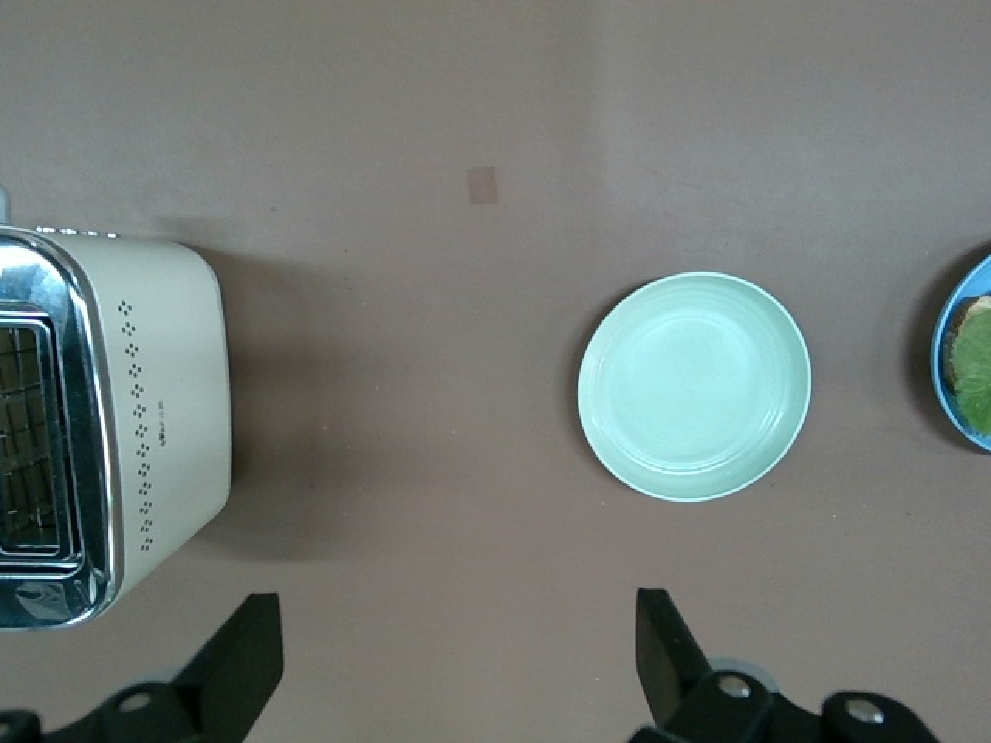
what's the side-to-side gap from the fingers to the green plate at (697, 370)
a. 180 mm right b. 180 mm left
a
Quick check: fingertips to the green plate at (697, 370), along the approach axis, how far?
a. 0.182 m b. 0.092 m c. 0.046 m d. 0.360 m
d
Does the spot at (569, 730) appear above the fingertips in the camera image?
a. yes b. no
b
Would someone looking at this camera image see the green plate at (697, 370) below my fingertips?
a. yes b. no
b
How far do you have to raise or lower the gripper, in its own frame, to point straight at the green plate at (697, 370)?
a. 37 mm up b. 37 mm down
a
